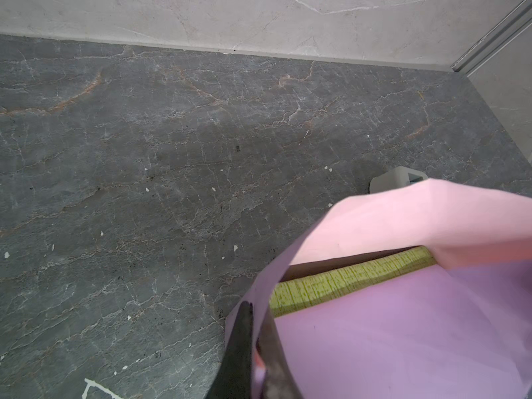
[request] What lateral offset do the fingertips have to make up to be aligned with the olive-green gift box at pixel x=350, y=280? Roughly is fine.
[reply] 5 centimeters to the right
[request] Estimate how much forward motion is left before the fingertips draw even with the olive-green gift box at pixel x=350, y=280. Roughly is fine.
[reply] 3 centimeters
